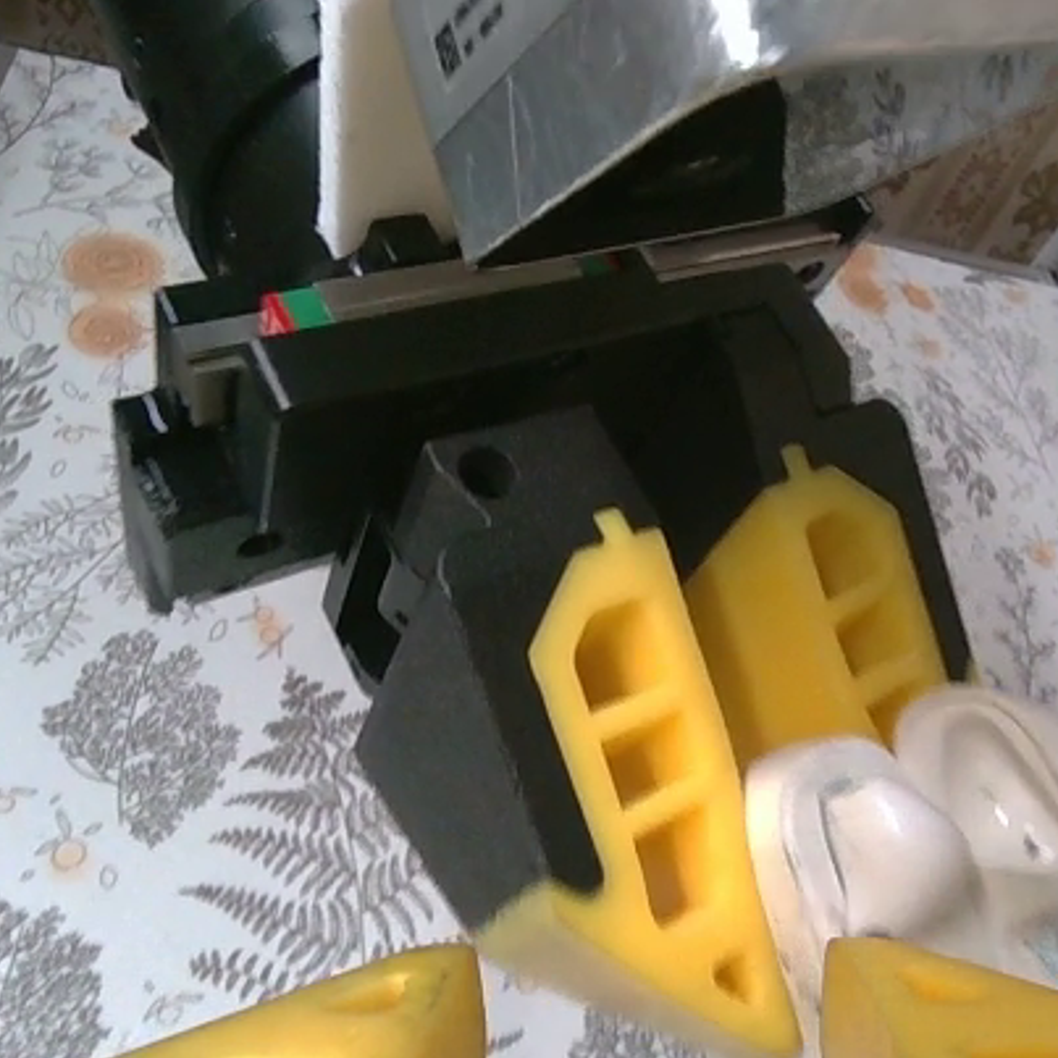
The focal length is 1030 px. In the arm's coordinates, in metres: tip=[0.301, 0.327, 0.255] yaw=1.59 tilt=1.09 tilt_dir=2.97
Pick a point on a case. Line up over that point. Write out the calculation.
Case: pixel (1033, 851)
Where the gripper would land: (619, 1019)
Error right in the image ≈ 0.042 m
Error up in the image ≈ 0.017 m
Image right, in the arm's axes = (cos(yaw), sin(yaw)) = (cos(1.59), sin(1.59)) = (-0.019, 1.000)
Image up, in the arm's axes = (-sin(yaw), cos(yaw)) = (-1.000, -0.019)
Move = error right * image right + error up * image up = 0.042 * (-0.019, 1.000) + 0.017 * (-1.000, -0.019) = (-0.018, 0.042) m
Target = tip + move = (0.301, 0.327) + (-0.018, 0.042) = (0.283, 0.369) m
Distance to move = sqrt((-0.018)^2 + 0.042^2) = 0.046 m
Already lined up (within 0.02 m)? 0.046 >= 0.02, so no
